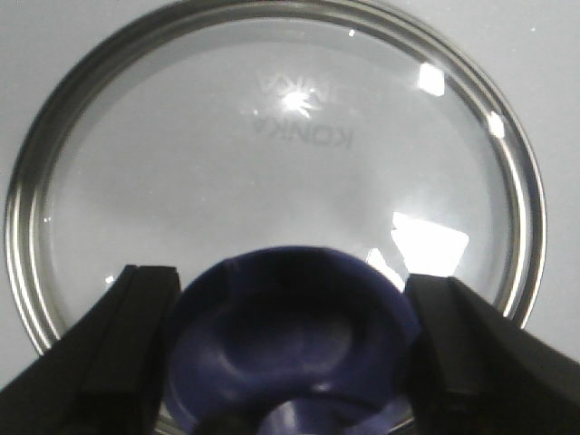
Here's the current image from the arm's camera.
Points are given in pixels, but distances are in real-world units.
The distance from the spot at pixel (x=565, y=88) to the spot at pixel (x=491, y=79) is 1.0 in.
In the comparison between the spot at pixel (x=491, y=79) and the spot at pixel (x=92, y=371), the closer to the camera is the spot at pixel (x=92, y=371).
From the look of it, the spot at pixel (x=228, y=218) is 6.2 in from the camera.
The spot at pixel (x=267, y=101) is at a depth of 5.8 in.
Depth-wise, the spot at pixel (x=16, y=112) exceeds the spot at pixel (x=428, y=310) by 2.0 in.
